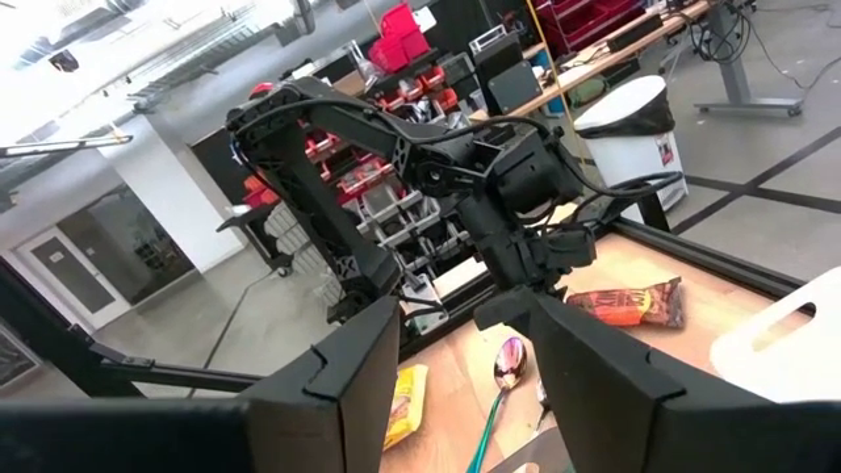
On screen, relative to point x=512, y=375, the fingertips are higher.
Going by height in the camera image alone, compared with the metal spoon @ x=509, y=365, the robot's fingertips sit higher.
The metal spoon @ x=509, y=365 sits 49.3 centimetres from the camera.
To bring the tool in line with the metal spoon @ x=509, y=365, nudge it right.
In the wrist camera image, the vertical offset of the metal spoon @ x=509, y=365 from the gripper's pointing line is 25.5 centimetres down.
